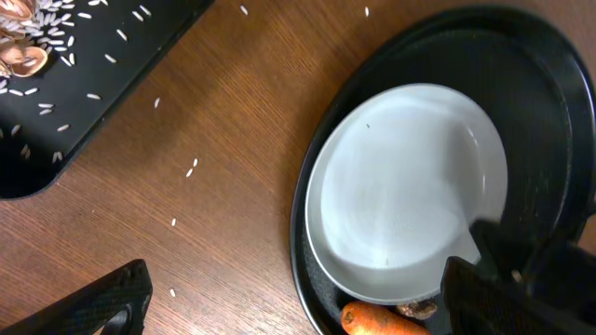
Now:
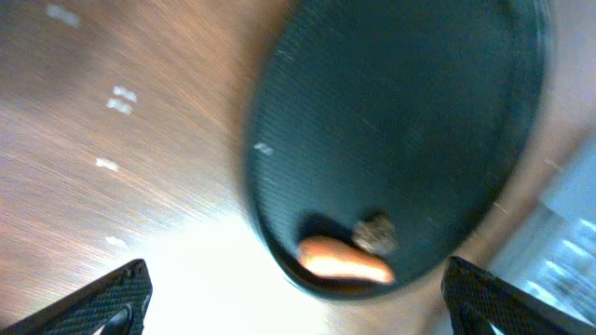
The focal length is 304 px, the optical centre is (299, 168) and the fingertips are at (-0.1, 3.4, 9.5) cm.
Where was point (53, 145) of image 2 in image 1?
[135, 207]
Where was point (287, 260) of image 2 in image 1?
[326, 320]
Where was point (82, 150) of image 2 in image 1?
[156, 210]
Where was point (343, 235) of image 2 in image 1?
[388, 305]
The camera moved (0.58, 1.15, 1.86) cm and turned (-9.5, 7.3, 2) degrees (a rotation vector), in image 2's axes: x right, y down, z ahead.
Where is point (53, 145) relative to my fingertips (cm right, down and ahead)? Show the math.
Match in image 1: (135, 207)
Lens distortion: small
With the camera's turn undone = (135, 207) rotated by (9.5, -7.3, -2) degrees = (84, 164)
Shift in x = 84 − 53 = 31 px
Pixels from centre = 84 − 299 = -215 px
Depth = (focal length × move right − pixels from centre × move ahead) / shift = (304 × 0.58 − (-215) × 1.86) / 31 = (176.32 − (-399.9)) / 31 = 576.22 / 31 = 18.6 cm
Right of the camera ≈ -15.3 cm
Down from the camera ≈ -1.4 cm
From the fingertips = (right, down, depth) − fingertips = (-15.3, -1.4, 18.6) − (-0.1, 3.4, 9.5) = (-15.2, -4.8, 9.1) cm
Between the fingers? no
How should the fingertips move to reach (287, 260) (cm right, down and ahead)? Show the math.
Match in image 1: (326, 320)
Lens distortion: small
With the camera's turn undone = (326, 320) rotated by (9.5, -7.3, -2) degrees = (291, 261)
Shift in x = 291 − 287 = 4 px, too small to triangulate
Estimated depth ≈ 27.2 cm
Right of the camera = (x − centre x) × depth / focal length = (287 − 299) × 27.2 / 304 = -1.1 cm
Down from the camera = (y − centre y) × depth / focal length = (260 − 168) × 27.2 / 304 = 8.2 cm
From the fingertips = (right, down, depth) − fingertips = (-1.1, 8.2, 27.2) − (-0.1, 3.4, 9.5) = (-1.0, 4.8, 17.7) cm
Between the fingers? no
